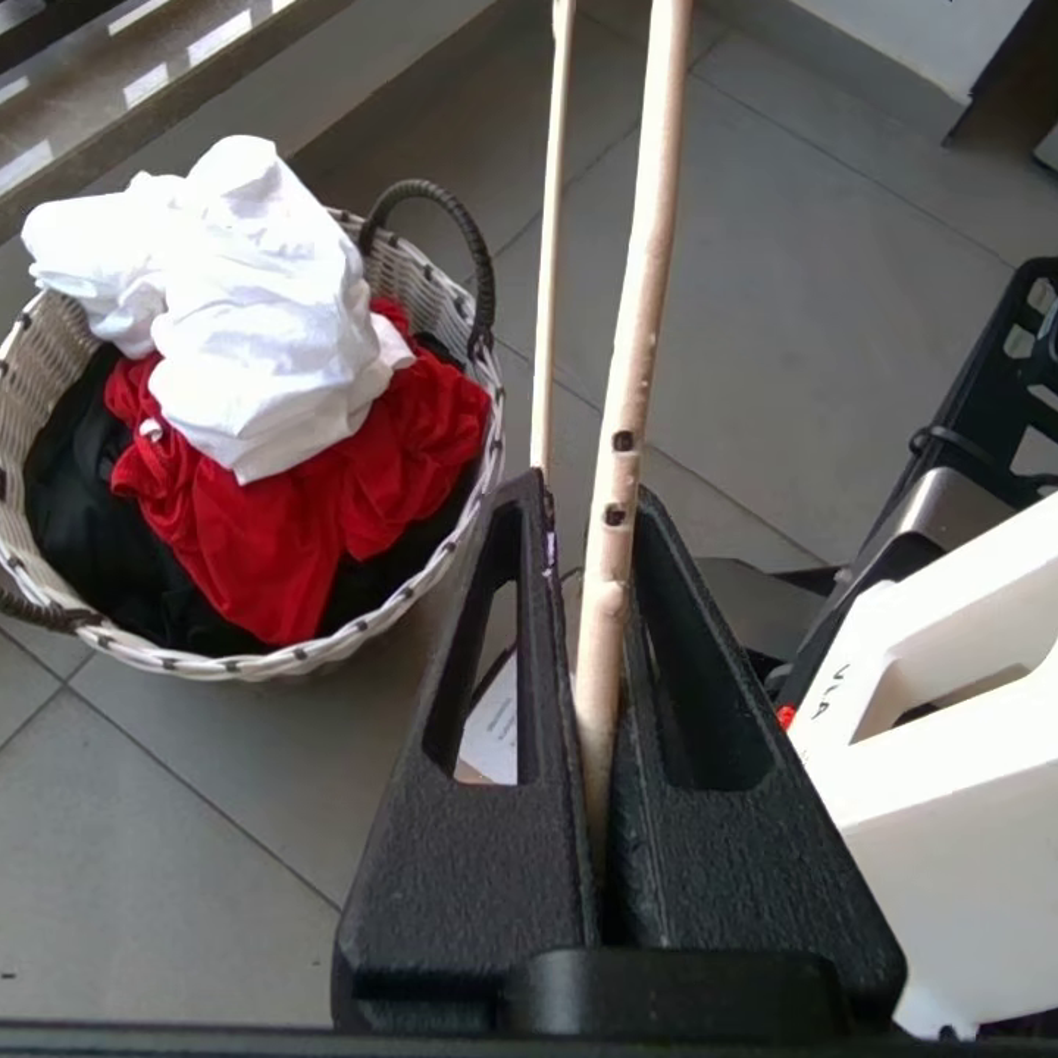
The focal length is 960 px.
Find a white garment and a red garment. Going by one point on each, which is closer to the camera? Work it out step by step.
White garment: at (210, 266), depth ~ 61.0 cm
Red garment: at (263, 534), depth ~ 67.6 cm
Compare the depths: 61.0 < 67.6
Closer to the camera: white garment
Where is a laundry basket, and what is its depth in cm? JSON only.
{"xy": [47, 350], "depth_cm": 73.4}
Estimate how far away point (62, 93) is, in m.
0.908
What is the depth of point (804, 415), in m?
1.237
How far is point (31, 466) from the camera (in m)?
0.717
